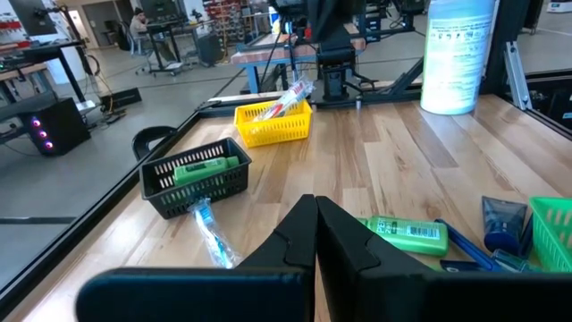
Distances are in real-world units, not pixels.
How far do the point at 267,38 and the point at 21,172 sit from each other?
2.673 meters

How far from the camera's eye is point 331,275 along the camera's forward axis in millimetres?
80

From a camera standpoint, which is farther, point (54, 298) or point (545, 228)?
point (54, 298)

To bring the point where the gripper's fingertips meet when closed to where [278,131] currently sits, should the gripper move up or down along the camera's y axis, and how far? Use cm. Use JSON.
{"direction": "up", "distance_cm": 8.1}

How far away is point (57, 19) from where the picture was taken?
344.2 centimetres

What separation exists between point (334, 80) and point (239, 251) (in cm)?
49.6

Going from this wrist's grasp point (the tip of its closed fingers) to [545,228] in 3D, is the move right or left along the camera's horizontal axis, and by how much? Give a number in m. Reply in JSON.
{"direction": "right", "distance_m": 0.212}

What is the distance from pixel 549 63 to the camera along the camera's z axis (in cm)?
317.5

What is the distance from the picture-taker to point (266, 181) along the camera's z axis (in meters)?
0.476

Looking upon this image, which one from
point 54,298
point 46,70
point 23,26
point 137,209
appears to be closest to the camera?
point 54,298

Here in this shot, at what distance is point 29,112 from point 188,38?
316.7 cm

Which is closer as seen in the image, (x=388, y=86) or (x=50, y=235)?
(x=388, y=86)

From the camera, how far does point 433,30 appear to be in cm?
54.6

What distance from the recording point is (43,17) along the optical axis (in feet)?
10.308

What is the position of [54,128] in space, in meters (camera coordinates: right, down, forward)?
(-2.352, -0.355, 2.890)

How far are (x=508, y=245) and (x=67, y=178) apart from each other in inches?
121.98

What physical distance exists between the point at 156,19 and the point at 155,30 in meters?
0.242

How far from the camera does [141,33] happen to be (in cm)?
484.3

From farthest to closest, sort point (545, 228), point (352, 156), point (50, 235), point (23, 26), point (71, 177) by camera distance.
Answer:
point (23, 26) → point (71, 177) → point (50, 235) → point (352, 156) → point (545, 228)

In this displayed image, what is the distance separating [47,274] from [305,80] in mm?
554

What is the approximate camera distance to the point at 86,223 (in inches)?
16.42

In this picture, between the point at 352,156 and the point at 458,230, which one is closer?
the point at 458,230

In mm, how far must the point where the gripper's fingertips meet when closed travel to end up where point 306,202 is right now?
14

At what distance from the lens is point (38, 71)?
337.3cm

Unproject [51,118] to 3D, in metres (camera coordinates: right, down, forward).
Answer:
(-2.355, -0.448, 2.850)

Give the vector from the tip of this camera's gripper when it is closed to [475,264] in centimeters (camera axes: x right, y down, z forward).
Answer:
(17.1, 7.8, 16.8)

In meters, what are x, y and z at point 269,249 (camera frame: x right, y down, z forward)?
(-0.004, 0.019, 0.066)
